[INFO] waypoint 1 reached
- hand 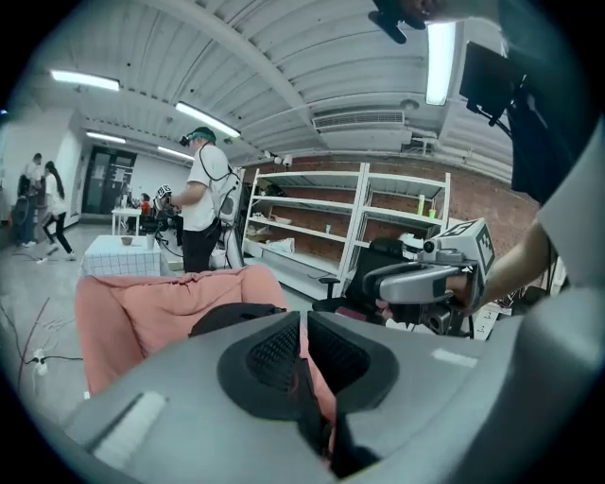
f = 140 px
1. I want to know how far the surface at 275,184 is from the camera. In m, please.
about 2.80 meters
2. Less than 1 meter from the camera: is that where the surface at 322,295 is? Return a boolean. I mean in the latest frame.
false
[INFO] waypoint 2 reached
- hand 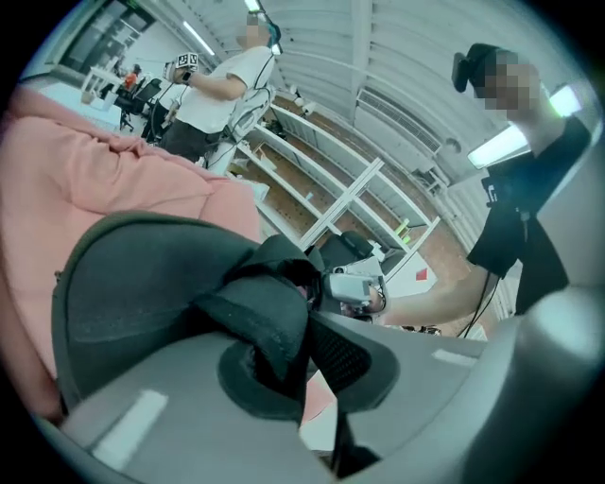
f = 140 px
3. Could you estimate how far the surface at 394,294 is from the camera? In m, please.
about 1.56 meters
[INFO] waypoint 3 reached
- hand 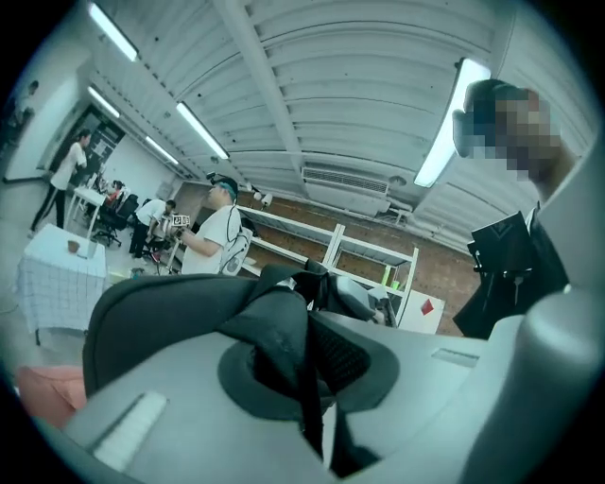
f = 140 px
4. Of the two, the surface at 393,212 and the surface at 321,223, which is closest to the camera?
the surface at 393,212
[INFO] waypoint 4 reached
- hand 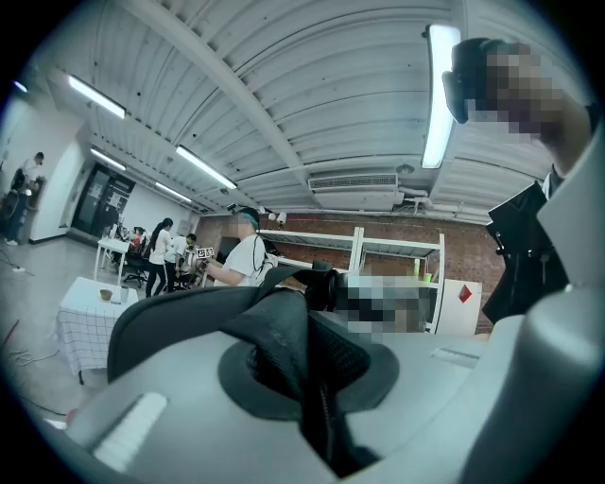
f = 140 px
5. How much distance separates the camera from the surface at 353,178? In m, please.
about 1.85 meters
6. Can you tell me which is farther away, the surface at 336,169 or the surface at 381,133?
the surface at 336,169
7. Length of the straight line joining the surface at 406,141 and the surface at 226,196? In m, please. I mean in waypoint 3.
about 1.91 meters
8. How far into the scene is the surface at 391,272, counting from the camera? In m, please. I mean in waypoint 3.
about 2.05 meters
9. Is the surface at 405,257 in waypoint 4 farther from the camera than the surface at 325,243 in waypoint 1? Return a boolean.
false
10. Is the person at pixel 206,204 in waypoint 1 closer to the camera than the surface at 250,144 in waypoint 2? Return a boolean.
true
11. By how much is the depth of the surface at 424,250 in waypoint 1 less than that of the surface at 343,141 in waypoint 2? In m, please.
2.03 meters
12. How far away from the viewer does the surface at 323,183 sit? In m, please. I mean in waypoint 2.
about 2.18 meters
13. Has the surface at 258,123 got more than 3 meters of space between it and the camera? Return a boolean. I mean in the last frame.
false
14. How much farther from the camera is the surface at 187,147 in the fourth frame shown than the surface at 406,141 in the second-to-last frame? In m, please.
0.82 meters
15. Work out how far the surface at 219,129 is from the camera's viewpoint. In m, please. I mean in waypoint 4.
about 1.62 meters
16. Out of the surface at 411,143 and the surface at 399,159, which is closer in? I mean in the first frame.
the surface at 411,143
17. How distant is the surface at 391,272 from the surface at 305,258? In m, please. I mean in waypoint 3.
about 1.43 meters
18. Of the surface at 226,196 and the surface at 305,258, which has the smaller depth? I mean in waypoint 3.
the surface at 226,196
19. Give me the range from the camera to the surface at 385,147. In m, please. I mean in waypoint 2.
about 1.90 meters
